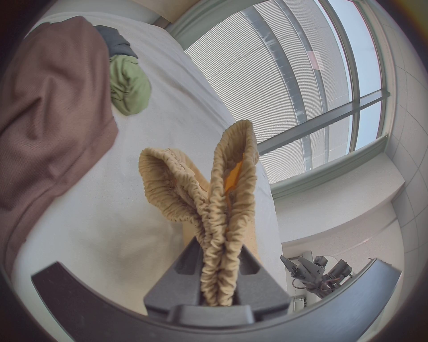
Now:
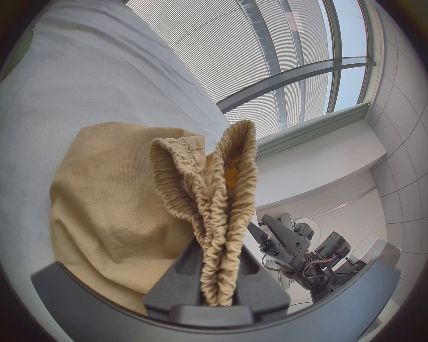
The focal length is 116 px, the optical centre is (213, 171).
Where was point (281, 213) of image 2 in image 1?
[303, 250]
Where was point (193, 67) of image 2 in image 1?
[236, 117]
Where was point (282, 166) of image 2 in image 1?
[306, 205]
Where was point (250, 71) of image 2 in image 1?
[282, 122]
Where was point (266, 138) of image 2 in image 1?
[292, 178]
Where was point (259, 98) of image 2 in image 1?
[288, 145]
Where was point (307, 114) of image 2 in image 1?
[330, 155]
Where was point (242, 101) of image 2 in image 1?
[274, 147]
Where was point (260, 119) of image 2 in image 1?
[288, 161]
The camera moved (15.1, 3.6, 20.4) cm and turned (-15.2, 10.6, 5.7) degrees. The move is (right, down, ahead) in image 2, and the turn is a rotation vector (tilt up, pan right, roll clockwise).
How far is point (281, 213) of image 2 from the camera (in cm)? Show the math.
Same point in image 1: (303, 250)
Lens distortion: too large to triangulate
Depth by eye ≈ 200.8 cm
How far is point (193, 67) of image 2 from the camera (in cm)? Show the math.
Same point in image 1: (236, 117)
Lens distortion: too large to triangulate
Depth by eye ≈ 81.2 cm
